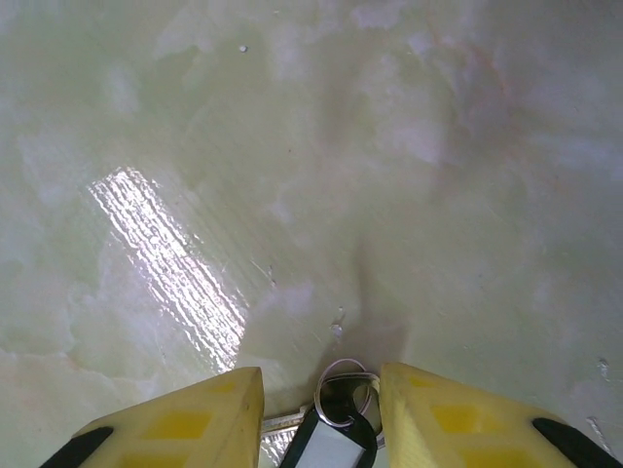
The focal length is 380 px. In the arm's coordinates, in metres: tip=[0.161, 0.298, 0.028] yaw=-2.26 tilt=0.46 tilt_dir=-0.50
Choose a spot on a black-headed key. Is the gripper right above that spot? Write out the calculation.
Black-headed key: at (326, 444)
Going straight down, the gripper lands at: (326, 361)
Error right in the image ≈ -0.001 m
Error up in the image ≈ -0.024 m
Image right, in the arm's axes = (cos(yaw), sin(yaw)) = (cos(-2.26), sin(-2.26)) = (-0.636, -0.772)
Image up, in the arm's axes = (-sin(yaw), cos(yaw)) = (0.772, -0.636)
Move = error right * image right + error up * image up = -0.001 * (-0.636, -0.772) + (-0.024) * (0.772, -0.636) = (-0.018, 0.016) m
Target = tip + move = (0.161, 0.298) + (-0.018, 0.016) = (0.143, 0.314) m
Length of the move = sqrt((-0.018)^2 + 0.016^2) = 0.024 m
Lined up (within 0.02 m)? 0.024 >= 0.02, so no
